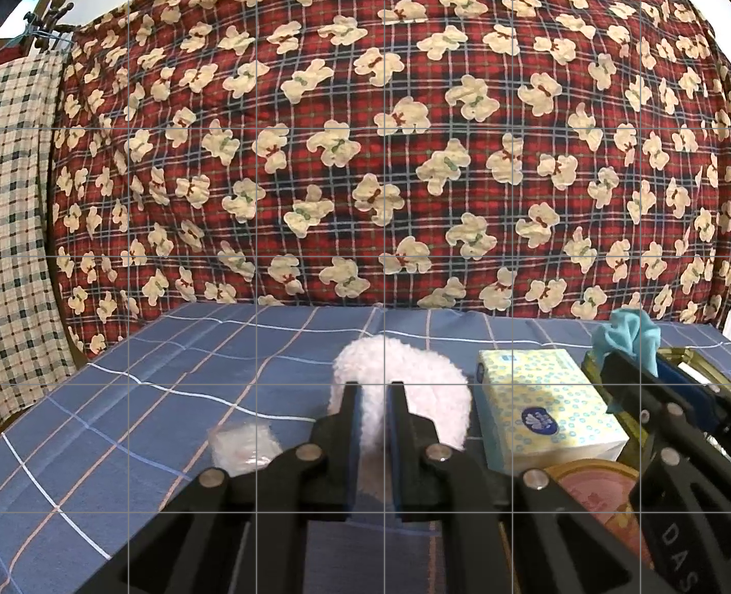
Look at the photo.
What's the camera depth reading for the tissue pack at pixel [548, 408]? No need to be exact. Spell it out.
Seventeen centimetres
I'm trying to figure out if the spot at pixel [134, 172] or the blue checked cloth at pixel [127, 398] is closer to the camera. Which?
The blue checked cloth at pixel [127, 398]
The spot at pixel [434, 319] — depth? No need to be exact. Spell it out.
Forty-five centimetres
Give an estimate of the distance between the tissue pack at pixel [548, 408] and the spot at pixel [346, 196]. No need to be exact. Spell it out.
Thirty-seven centimetres
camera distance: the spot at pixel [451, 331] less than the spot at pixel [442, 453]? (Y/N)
N
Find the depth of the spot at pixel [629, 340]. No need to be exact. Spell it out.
Ten centimetres
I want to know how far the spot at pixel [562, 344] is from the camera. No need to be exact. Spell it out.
Thirty-seven centimetres
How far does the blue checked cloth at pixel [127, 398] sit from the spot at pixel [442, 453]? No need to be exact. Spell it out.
Thirty-three centimetres
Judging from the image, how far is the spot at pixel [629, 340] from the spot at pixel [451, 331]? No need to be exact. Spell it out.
Thirty-two centimetres
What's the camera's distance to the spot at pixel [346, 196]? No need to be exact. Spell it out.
Forty-three centimetres
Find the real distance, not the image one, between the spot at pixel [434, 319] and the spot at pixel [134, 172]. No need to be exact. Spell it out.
Sixty-one centimetres
